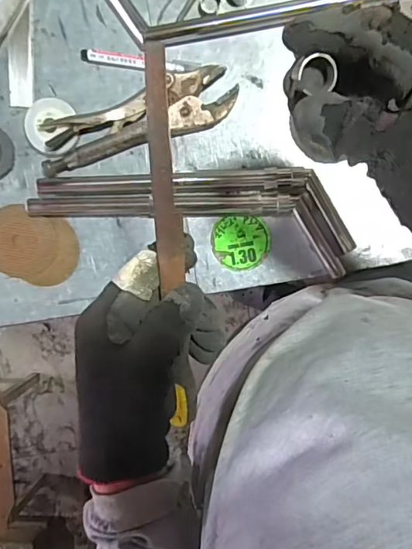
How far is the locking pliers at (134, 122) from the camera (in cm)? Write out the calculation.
Edge pixels: (46, 146), (239, 86)
Actual size across the view ~ 21.9 cm
Size in the image = sqrt((239 - 46)**2 + (146 - 86)**2) = 202 px
Focal length ~ 480 px
Depth = focal length * actual size / size in the image = 480 * 21.9 / 202 = 52.0 cm
